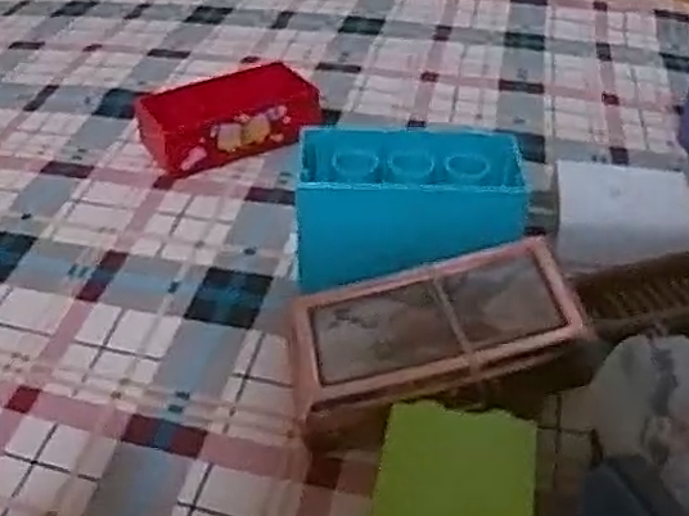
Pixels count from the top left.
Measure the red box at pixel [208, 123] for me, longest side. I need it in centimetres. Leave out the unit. 6.7
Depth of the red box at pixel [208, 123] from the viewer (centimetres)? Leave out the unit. 27.6
